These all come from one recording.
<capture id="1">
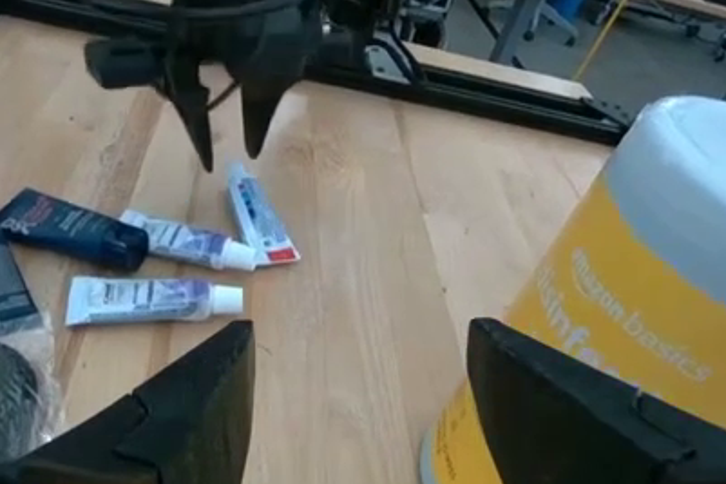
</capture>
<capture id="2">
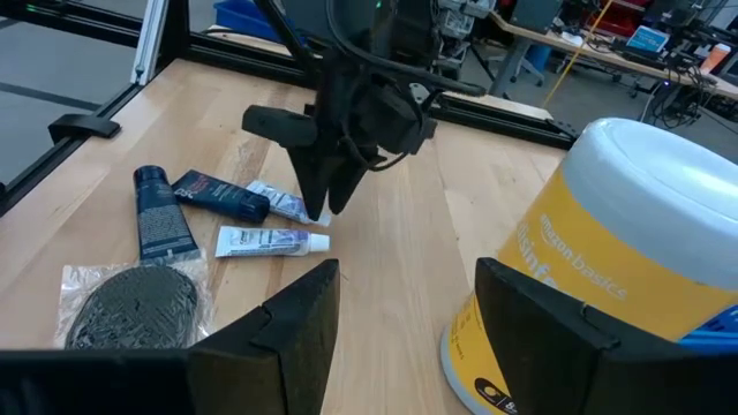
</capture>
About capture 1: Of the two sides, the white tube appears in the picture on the left.
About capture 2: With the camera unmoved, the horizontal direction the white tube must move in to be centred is right.
